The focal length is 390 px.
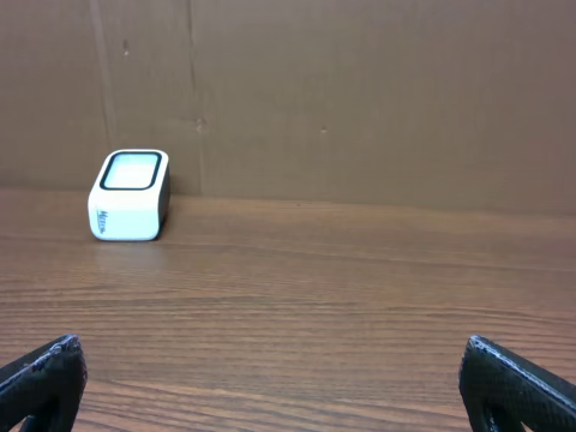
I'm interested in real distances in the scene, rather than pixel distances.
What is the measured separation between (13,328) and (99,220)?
167mm

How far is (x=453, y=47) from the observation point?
529mm

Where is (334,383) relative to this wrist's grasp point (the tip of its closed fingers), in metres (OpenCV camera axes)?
(0.041, 0.099, 0.218)

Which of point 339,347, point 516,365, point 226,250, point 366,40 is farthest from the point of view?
point 366,40

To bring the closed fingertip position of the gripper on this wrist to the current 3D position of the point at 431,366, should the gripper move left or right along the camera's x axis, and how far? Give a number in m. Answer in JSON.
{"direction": "right", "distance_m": 0.125}

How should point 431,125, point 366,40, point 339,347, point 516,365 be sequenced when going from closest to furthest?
point 516,365, point 339,347, point 366,40, point 431,125

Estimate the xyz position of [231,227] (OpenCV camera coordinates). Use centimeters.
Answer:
(-8.1, 1.6, 54.6)

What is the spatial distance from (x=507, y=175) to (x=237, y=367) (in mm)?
507

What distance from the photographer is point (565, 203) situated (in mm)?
622

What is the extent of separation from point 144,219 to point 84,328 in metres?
0.166

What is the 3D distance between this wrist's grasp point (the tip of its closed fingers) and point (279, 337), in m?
0.272

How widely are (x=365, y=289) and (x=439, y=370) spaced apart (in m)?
0.116

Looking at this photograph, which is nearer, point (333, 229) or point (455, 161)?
point (333, 229)

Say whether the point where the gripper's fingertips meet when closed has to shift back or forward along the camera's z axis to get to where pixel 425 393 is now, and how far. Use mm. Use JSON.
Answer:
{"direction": "forward", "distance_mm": 213}

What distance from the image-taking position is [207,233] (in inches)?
20.82

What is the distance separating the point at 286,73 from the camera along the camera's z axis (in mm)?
556

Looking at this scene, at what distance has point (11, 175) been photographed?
654 mm

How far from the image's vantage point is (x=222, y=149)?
2.003 feet

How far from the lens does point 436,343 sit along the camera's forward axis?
35.8 centimetres

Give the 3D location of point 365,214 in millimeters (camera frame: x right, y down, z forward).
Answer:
(117, -3, 602)

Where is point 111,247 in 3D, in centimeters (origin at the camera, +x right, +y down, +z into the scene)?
(-22.5, 4.0, 48.4)

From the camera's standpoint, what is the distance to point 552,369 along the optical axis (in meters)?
0.337

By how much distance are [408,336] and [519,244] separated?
0.889 ft

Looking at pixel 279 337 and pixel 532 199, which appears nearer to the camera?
pixel 279 337

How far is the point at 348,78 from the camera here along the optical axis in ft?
1.819

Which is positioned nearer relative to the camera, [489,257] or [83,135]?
[489,257]

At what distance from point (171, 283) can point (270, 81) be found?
0.320m
